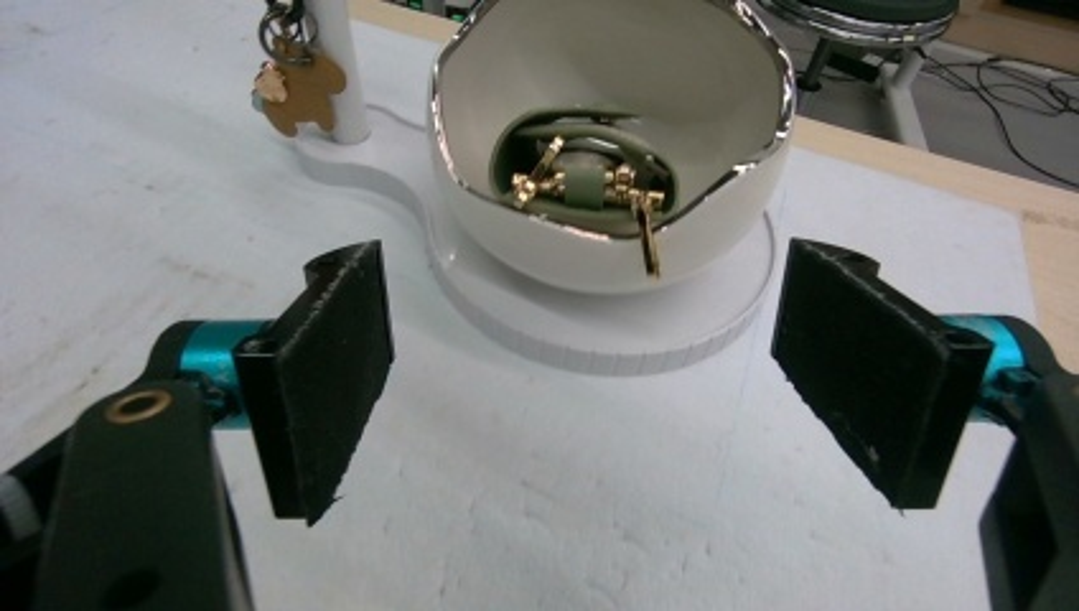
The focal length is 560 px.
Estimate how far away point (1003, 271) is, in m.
0.28
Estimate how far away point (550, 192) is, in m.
0.18
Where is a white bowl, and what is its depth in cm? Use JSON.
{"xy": [599, 240], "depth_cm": 17.5}
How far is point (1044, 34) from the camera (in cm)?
187.1
